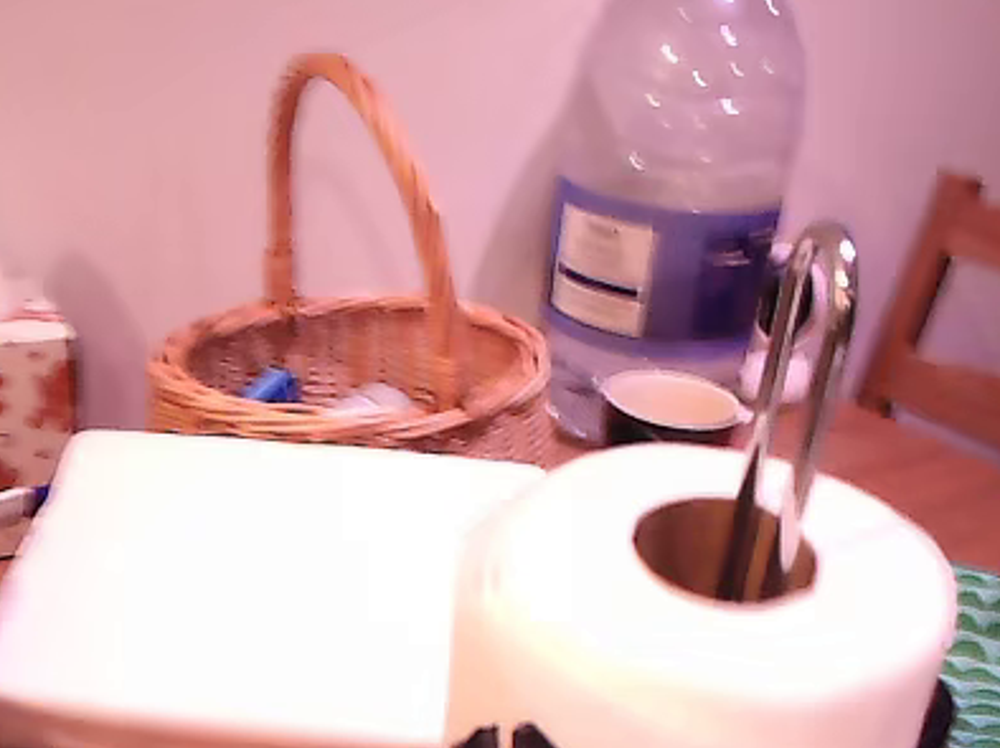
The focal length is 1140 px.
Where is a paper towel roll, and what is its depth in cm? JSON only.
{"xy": [656, 683], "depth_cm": 19.5}
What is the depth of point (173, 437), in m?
0.525
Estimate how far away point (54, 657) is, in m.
0.439
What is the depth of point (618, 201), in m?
0.730
